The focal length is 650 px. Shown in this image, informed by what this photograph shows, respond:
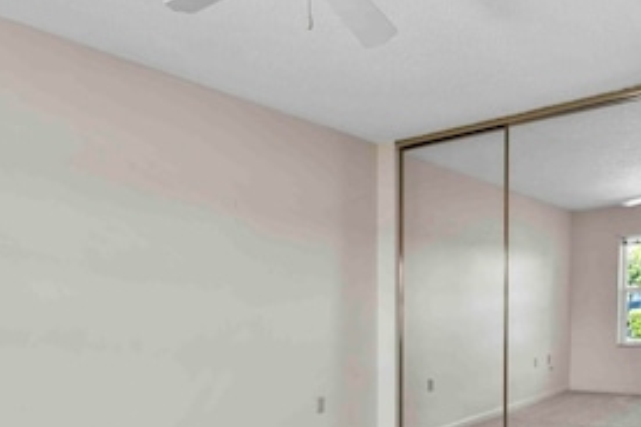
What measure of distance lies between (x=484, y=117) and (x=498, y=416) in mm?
2054

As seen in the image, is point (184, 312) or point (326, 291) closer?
point (184, 312)

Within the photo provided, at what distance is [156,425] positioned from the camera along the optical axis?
335 cm

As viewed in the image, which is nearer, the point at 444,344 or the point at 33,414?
the point at 33,414

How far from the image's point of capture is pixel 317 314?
4.38m

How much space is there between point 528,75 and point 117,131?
2165 millimetres

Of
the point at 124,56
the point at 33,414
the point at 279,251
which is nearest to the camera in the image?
the point at 33,414

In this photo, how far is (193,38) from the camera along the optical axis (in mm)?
3202

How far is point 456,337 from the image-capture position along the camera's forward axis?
470 cm

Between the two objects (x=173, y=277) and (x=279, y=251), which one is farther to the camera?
(x=279, y=251)

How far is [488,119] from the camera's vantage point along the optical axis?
173 inches

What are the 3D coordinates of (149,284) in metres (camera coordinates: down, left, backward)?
(0.38, 0.89, -3.43)

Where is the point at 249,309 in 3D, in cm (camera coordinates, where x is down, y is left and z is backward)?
(60, 43, -393)

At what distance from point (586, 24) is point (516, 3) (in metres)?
0.41

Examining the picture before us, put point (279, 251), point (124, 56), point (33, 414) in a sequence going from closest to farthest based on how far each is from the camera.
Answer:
1. point (33, 414)
2. point (124, 56)
3. point (279, 251)

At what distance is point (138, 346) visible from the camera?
3336 mm

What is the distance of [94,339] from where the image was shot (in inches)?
125

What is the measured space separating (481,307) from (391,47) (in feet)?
6.91

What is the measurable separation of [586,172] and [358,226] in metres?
1.61

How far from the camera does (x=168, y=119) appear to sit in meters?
3.65

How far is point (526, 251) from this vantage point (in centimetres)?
453

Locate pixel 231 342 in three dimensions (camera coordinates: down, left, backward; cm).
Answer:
(77, 52, -380)

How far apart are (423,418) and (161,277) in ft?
7.63
